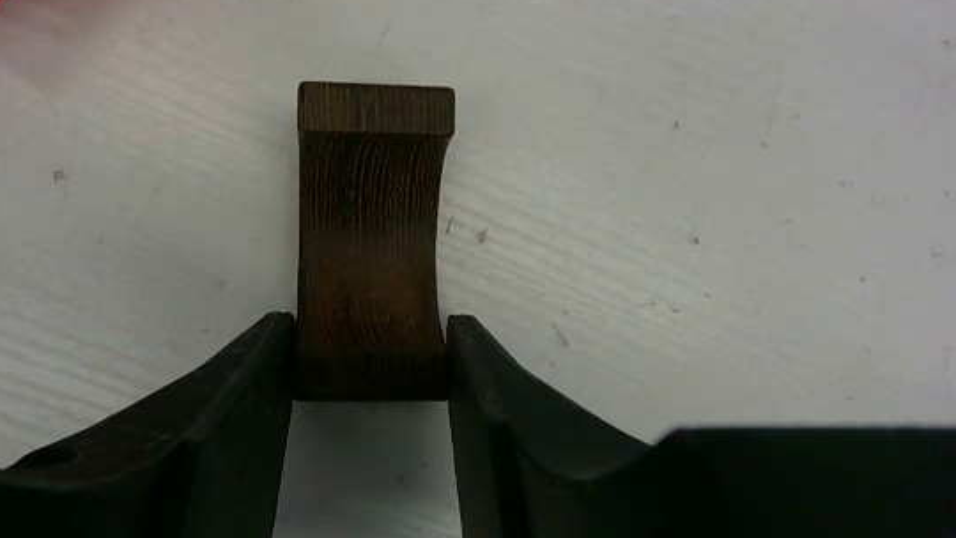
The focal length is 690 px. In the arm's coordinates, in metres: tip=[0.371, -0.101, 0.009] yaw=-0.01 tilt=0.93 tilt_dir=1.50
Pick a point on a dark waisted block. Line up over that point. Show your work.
Dark waisted block: at (374, 199)
Going straight down, the gripper lands at: (362, 363)
Error right in the picture ≈ 0.002 m
Error up in the picture ≈ 0.034 m
Picture right, in the arm's axes = (cos(yaw), sin(yaw)) = (cos(-0.01), sin(-0.01)) = (1.000, -0.010)
Picture up, in the arm's axes = (-sin(yaw), cos(yaw)) = (0.010, 1.000)
Move = error right × picture right + error up × picture up = 0.002 × (1.000, -0.010) + 0.034 × (0.010, 1.000) = (0.002, 0.034) m
Target = tip + move = (0.371, -0.101) + (0.002, 0.034) = (0.373, -0.067) m
Distance to move = √(0.002² + 0.034²) = 0.034 m
Lined up before the move (within 0.02 m)? 0.034 ≥ 0.02, so no
